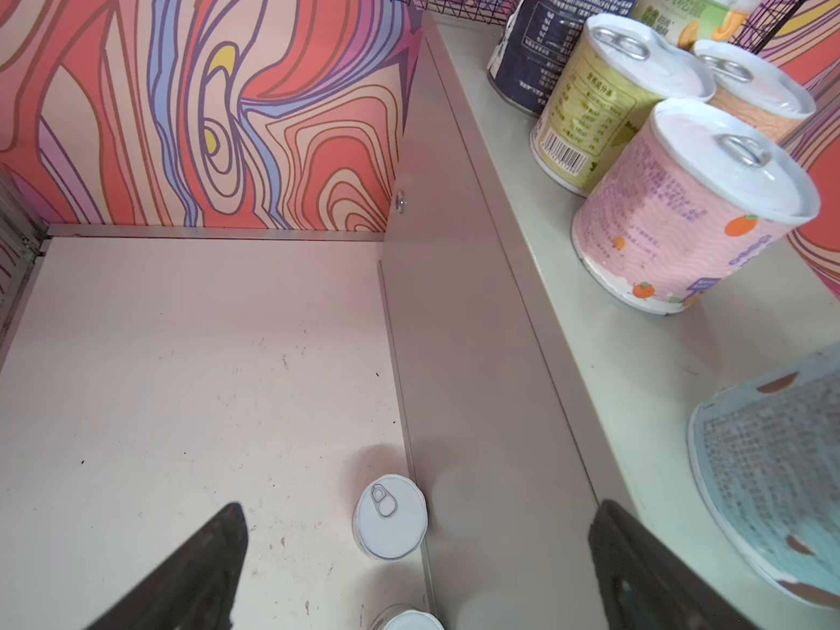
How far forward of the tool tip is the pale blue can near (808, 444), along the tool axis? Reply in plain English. 22 millimeters in the pointing direction.
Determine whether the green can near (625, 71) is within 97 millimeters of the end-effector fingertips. no
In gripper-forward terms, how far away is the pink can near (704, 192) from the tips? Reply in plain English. Roughly 84 millimeters.
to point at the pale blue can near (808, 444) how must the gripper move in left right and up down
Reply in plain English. Jog 124 millimeters to the right and 4 millimeters up.
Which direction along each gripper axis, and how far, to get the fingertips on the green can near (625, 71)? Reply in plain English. Measured from the fingertips in the gripper's own frame, the green can near (625, 71) lies 103 millimeters to the right, 109 millimeters up and 145 millimeters forward.
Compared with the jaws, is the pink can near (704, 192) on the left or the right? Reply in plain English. For the pink can near (704, 192), it's right.
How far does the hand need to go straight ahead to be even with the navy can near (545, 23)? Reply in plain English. Close to 210 millimeters.
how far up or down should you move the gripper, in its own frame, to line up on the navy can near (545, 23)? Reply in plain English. The up/down move of the end effector in its own frame that lines it up with the navy can near (545, 23) is 139 millimeters up.
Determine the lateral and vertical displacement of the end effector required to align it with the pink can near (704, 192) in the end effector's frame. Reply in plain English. Aligning the claw with the pink can near (704, 192) in the gripper's frame takes 113 millimeters to the right and 65 millimeters up.
